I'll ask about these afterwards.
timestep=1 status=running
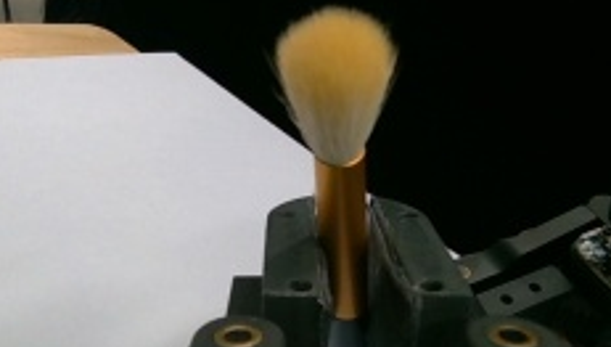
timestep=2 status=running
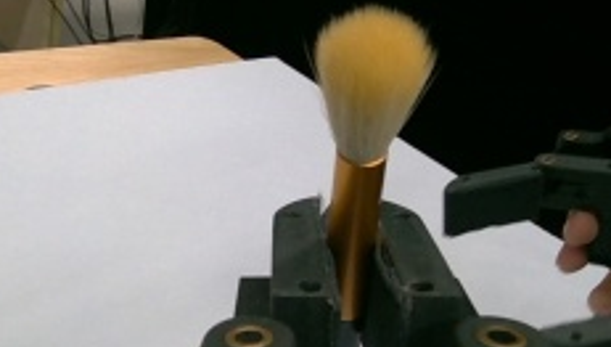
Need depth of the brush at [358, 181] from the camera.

approx. 3.5 inches

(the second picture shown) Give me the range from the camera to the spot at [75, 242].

approx. 12.1 inches

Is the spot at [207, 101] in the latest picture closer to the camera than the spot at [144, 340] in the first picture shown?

no

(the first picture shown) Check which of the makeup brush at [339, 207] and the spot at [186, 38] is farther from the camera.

the spot at [186, 38]

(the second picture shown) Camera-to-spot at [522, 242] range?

approx. 18.4 inches

